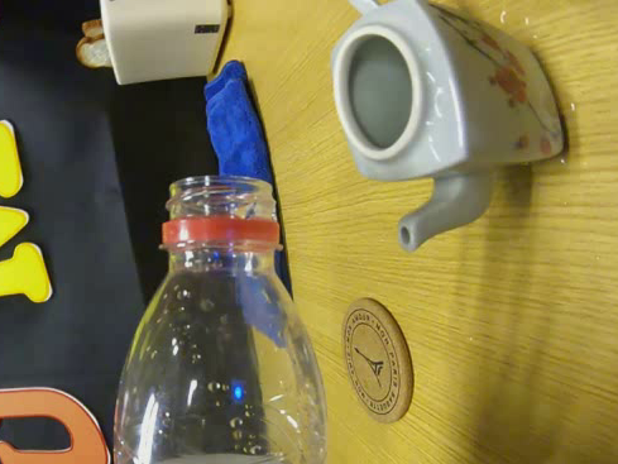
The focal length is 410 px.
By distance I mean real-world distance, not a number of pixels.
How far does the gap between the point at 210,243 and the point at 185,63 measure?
1.718 ft

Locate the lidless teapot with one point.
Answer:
(436, 99)

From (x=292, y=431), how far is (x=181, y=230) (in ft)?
0.204

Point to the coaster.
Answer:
[378, 359]

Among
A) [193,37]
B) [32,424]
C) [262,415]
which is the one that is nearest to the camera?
[262,415]

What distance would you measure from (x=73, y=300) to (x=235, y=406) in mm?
600

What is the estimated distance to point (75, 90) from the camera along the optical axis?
0.530 m

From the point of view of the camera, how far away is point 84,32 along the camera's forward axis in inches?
20.56

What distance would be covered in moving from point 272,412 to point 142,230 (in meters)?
0.557

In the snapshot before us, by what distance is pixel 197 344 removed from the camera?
8.5cm

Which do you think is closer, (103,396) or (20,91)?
(20,91)

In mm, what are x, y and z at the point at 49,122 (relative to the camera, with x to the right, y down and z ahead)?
(-392, -227, 526)

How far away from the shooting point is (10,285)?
52.0 centimetres

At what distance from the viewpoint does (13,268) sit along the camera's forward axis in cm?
52.1

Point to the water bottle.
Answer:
(219,427)

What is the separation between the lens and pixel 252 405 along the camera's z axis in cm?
8.2

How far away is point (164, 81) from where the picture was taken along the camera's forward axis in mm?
588

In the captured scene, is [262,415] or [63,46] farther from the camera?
[63,46]

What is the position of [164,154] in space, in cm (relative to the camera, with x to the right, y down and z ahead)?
(-21.6, -14.5, 59.1)

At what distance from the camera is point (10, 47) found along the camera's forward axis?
0.469 meters
